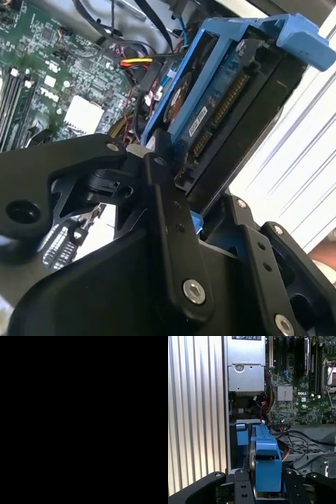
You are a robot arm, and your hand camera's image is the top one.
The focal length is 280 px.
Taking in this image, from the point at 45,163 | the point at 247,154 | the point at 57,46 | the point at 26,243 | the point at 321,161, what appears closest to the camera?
the point at 26,243

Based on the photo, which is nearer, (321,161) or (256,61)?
(256,61)

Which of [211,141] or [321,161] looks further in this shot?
[321,161]

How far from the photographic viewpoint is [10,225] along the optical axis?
0.200ft

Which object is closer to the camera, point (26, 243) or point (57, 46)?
point (26, 243)

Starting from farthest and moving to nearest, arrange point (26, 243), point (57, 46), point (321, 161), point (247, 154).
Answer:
point (321, 161)
point (57, 46)
point (247, 154)
point (26, 243)

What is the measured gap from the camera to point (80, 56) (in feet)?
1.183

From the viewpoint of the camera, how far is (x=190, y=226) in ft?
0.274

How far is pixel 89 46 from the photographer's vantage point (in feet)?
1.166

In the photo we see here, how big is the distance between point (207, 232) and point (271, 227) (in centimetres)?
2.7

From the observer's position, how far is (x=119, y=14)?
13.62 inches

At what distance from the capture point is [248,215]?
114 millimetres

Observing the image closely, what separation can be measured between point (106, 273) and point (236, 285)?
0.038m

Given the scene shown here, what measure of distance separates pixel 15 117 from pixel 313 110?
0.418m

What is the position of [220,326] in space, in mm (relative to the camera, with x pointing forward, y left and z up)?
(65, -13, -38)

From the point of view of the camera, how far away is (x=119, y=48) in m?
0.348

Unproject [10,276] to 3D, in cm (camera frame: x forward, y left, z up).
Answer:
(6.2, 3.5, -2.4)

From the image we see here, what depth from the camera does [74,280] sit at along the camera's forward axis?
0.201ft

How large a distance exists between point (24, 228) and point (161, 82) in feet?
0.887

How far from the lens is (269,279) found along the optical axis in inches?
3.04

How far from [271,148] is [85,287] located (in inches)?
15.72

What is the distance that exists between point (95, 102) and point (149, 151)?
11.46 inches

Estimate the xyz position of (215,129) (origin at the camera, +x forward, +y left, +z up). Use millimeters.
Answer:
(106, -18, 15)
